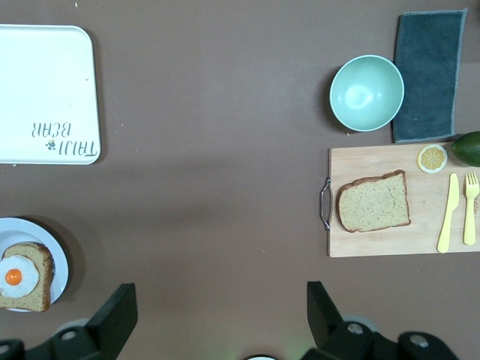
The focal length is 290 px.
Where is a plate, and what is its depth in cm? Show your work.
Pixel: (49, 109)
Opposite edges: (50, 25), (50, 163)
Apparent span = 163 - 25 = 138 px
Real span ≈ 26.9 cm
Depth = focal length * real span / apparent span = 290 * 26.9 / 138 = 56.5 cm
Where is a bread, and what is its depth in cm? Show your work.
Pixel: (372, 204)
Opposite edges: (337, 208), (406, 196)
Apparent span = sqrt((406 - 337)^2 + (208 - 196)^2) = 70 px
Real span ≈ 13.8 cm
Depth = focal length * real span / apparent span = 290 * 13.8 / 70 = 57.2 cm
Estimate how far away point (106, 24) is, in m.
0.551
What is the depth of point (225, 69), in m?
0.563
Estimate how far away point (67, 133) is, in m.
0.592
